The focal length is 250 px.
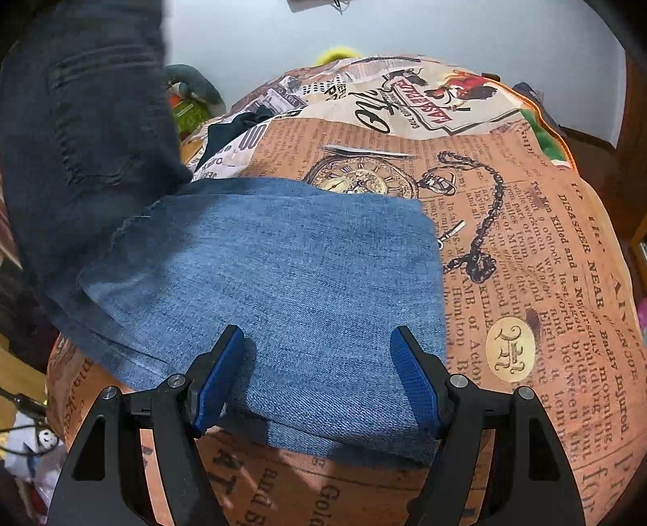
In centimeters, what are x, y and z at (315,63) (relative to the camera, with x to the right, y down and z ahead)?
(-3.2, -119.5, 116.1)

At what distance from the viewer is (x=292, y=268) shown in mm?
156

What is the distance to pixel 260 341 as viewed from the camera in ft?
0.40

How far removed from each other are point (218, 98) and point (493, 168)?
181.9 cm

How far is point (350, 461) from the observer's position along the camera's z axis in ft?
0.29

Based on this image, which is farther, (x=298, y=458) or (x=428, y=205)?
(x=428, y=205)

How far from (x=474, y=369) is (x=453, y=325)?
0.03 metres

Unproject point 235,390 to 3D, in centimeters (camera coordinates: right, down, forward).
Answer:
(-4.0, 5.8, 10.0)

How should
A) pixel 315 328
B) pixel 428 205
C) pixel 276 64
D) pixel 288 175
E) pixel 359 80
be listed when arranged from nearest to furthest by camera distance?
pixel 315 328 → pixel 428 205 → pixel 288 175 → pixel 359 80 → pixel 276 64

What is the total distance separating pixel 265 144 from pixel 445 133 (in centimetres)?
27.0

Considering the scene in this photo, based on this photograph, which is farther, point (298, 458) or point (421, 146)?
point (421, 146)

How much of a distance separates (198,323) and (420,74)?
66.3cm

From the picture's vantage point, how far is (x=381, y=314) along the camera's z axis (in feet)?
0.45

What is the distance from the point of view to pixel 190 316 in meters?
0.12

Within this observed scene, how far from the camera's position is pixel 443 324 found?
0.420 ft

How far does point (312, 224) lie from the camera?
17.8 centimetres

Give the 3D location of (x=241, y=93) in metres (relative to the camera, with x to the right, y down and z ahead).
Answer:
(-0.550, -1.172, 1.380)

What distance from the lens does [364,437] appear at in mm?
86

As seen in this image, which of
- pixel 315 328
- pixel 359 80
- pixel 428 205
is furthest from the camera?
pixel 359 80

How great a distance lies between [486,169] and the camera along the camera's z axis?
218 millimetres

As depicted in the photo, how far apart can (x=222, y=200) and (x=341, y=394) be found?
180mm

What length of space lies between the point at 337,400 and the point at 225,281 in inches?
3.70

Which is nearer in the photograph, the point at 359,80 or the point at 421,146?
the point at 421,146
